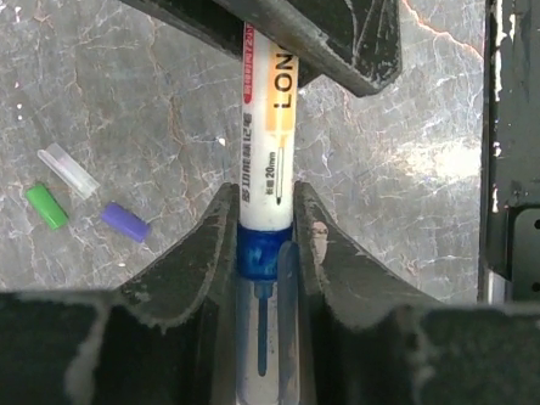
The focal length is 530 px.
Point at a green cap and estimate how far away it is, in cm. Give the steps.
Pixel: (40, 200)
Opposite edges: (32, 187), (60, 225)
Apparent size = sqrt((60 - 32)^2 + (225 - 187)^2) = 47 px
Real size ≈ 3.0 cm
Depth = focal length * real size / apparent size = 530 * 3.0 / 47 = 33.8 cm
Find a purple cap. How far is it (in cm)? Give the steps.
Pixel: (114, 215)
Opposite edges: (105, 209), (146, 235)
Apparent size = sqrt((146 - 105)^2 + (235 - 209)^2) = 49 px
Real size ≈ 3.1 cm
Depth = focal length * real size / apparent size = 530 * 3.1 / 49 = 33.5 cm
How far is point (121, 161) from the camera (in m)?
0.336
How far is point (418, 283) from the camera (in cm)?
33.5
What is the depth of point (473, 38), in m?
0.313
